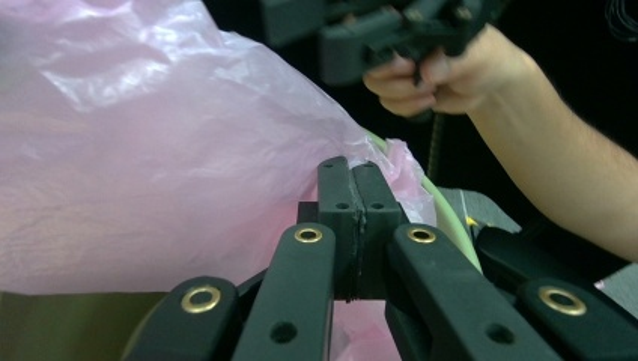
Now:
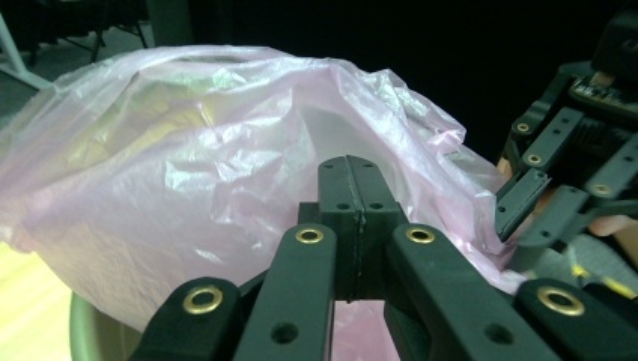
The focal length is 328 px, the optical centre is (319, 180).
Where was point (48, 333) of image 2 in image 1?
out of view
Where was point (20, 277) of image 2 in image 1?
out of view
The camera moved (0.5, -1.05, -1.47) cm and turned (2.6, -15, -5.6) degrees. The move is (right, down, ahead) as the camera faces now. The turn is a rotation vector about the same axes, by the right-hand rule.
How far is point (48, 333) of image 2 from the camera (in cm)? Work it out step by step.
Same point in image 1: out of view, so can't triangulate
Depth by eye ≈ 28.6 cm
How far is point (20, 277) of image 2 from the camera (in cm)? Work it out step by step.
Same point in image 1: out of view, so can't triangulate
Depth by eye ≈ 31.7 cm
